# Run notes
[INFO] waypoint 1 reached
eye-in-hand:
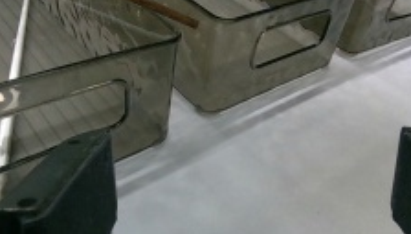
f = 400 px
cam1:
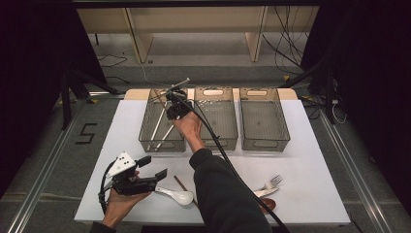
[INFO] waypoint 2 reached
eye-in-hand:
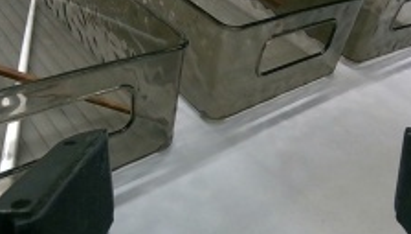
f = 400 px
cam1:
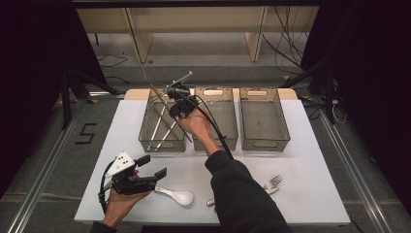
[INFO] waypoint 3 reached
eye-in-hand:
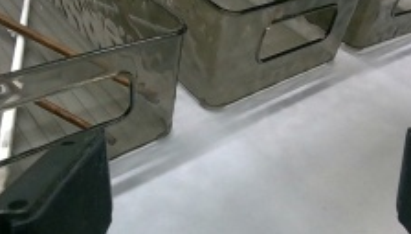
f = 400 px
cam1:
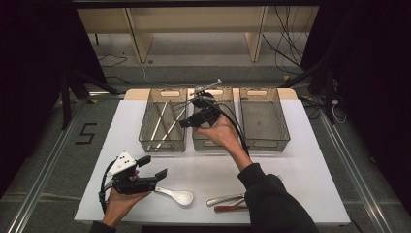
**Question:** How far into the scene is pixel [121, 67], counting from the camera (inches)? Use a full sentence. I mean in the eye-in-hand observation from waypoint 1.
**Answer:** Pixel [121, 67] has a depth from the camera of 7.8 inches.

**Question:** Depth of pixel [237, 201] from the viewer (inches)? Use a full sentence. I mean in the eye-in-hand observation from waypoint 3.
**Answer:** Pixel [237, 201] sits 8.9 inches from the camera.

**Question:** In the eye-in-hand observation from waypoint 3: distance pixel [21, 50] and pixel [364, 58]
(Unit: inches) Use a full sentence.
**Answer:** Between pixel [21, 50] and pixel [364, 58], the distance is 11.5 inches.

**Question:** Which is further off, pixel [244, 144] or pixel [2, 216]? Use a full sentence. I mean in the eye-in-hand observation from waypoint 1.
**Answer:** For pixel [244, 144] versus pixel [2, 216], the deeper object is pixel [244, 144].

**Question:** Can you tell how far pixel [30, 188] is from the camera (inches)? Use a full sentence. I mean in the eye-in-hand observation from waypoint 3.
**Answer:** The distance between the lens and pixel [30, 188] is 2.7 inches.

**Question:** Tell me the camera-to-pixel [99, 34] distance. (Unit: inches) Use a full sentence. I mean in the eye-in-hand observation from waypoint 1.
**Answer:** The range from the camera to pixel [99, 34] is 11.5 inches.

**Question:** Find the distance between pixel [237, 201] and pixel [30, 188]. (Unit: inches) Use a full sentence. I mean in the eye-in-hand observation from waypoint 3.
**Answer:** Pixel [237, 201] and pixel [30, 188] are 6.6 inches apart.

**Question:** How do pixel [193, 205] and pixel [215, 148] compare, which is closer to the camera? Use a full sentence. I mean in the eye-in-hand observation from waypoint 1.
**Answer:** Depth-wise, of pixel [193, 205] and pixel [215, 148], the nearer is pixel [193, 205].

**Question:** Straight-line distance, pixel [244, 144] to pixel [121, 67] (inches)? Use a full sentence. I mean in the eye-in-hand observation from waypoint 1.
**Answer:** distance from pixel [244, 144] to pixel [121, 67] is roughly 4.2 inches

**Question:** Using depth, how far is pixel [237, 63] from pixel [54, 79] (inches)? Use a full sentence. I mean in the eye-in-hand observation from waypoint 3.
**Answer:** The direct distance between pixel [237, 63] and pixel [54, 79] works out to 5.0 inches.

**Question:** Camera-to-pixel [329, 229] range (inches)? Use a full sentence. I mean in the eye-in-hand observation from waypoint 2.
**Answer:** The range from the camera to pixel [329, 229] is 8.9 inches.

